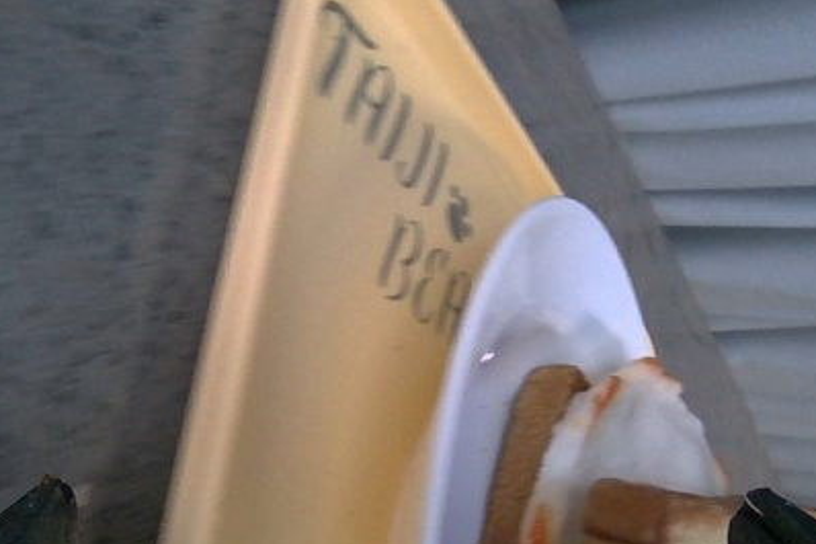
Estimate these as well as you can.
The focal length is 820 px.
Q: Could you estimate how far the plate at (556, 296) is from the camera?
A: ~22.4 centimeters.
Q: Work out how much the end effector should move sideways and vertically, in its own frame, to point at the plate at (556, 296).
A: Right 5.6 centimeters and down 3.3 centimeters.
